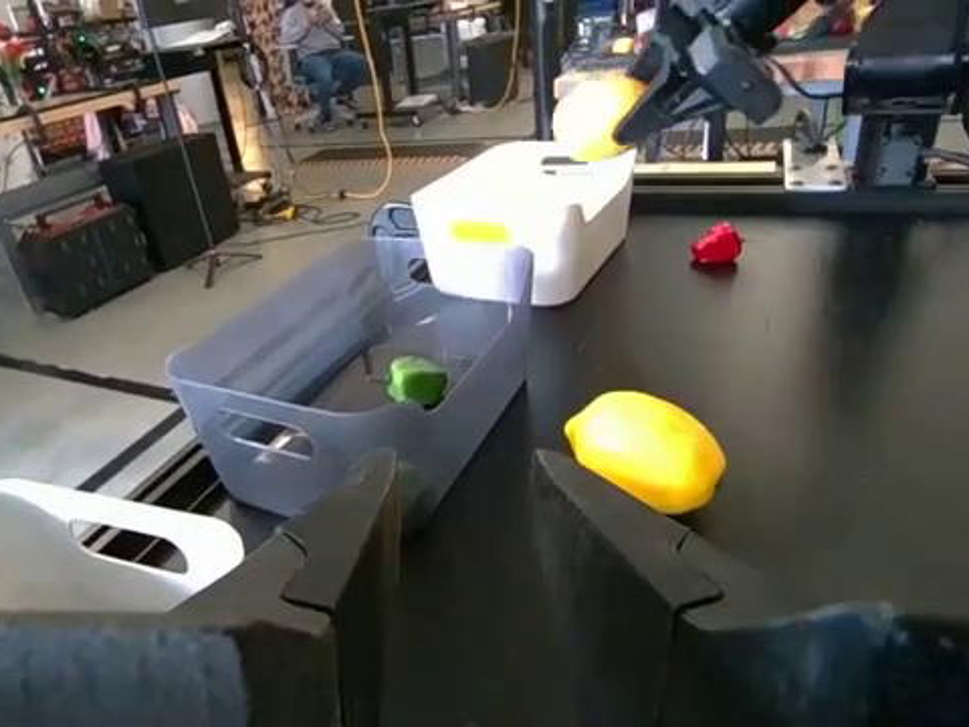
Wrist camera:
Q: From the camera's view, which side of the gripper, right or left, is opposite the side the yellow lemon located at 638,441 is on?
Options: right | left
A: left
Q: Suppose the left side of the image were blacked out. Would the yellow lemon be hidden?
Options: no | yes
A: no
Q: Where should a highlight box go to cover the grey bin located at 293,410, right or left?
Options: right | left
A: left
